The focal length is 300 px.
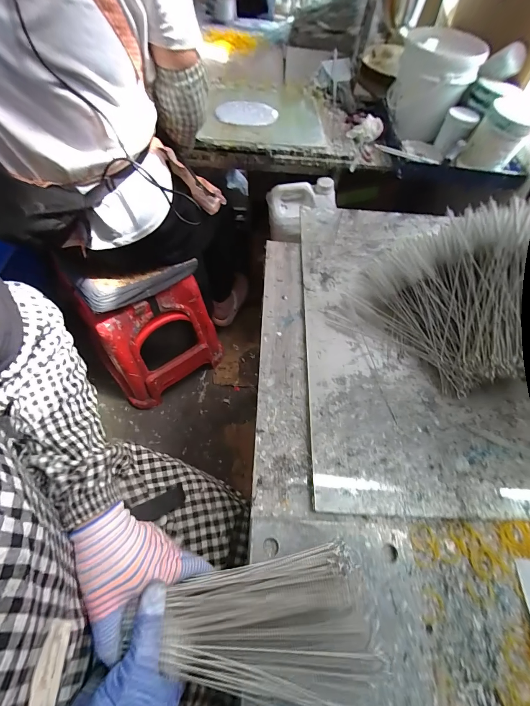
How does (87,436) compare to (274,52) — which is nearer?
(87,436)

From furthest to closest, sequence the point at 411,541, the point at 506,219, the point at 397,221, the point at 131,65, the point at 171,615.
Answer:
the point at 397,221, the point at 131,65, the point at 506,219, the point at 411,541, the point at 171,615

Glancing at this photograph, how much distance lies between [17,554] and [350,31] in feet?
4.551

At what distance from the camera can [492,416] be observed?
0.429 metres

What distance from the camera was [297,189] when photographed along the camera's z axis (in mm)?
785

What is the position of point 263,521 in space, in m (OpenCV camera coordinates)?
(-0.002, 0.205, 0.364)

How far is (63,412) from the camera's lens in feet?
1.036

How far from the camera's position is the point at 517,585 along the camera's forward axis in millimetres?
342

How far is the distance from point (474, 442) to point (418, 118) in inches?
30.66

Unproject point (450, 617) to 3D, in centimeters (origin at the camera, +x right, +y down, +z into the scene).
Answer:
(20.3, 29.0, 32.7)

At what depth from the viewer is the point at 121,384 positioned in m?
1.032

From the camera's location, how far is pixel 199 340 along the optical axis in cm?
104.2

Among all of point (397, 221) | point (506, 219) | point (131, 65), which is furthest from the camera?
point (397, 221)

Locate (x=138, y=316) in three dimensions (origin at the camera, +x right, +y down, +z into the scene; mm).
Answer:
(-337, -98, 800)

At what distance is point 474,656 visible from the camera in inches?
12.32

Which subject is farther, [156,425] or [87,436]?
[156,425]

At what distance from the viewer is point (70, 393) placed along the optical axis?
327 millimetres

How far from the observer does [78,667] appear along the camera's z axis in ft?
0.888

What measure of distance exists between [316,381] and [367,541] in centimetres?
20.9

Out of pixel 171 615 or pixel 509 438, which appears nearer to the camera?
pixel 171 615

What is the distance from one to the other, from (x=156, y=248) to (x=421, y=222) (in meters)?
0.572

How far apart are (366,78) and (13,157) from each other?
915mm

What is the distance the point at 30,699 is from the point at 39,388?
234mm
